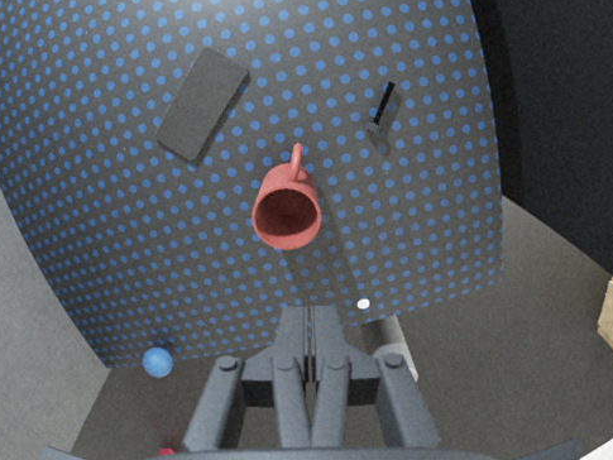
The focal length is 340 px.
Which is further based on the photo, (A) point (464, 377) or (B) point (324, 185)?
(A) point (464, 377)

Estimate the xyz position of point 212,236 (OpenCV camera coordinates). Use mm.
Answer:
(-136, 10, 477)

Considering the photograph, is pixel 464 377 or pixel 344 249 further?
pixel 464 377

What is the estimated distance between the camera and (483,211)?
1.537 ft

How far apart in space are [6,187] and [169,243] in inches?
13.67

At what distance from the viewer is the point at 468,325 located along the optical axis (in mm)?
1360

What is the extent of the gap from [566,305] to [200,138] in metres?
1.84

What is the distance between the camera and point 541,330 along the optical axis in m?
1.42

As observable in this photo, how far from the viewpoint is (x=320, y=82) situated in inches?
15.45

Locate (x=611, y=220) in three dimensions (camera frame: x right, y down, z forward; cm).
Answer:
(52.2, -1.5, 41.0)

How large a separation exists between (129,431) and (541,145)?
2.53 metres

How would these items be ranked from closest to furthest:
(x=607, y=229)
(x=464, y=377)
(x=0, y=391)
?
1. (x=0, y=391)
2. (x=607, y=229)
3. (x=464, y=377)

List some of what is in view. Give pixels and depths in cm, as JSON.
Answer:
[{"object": "mug", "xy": [287, 206], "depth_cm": 45.6}, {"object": "phone", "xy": [200, 102], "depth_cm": 39.1}, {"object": "bolt", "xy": [381, 110], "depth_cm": 39.2}, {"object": "ball", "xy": [157, 362], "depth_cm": 52.6}]

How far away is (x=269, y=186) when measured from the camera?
35.7 cm

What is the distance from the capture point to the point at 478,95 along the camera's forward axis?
1.300 feet

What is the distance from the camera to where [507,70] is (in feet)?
1.97

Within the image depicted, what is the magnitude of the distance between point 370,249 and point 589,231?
0.44 metres

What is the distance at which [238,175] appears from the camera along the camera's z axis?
44.0cm
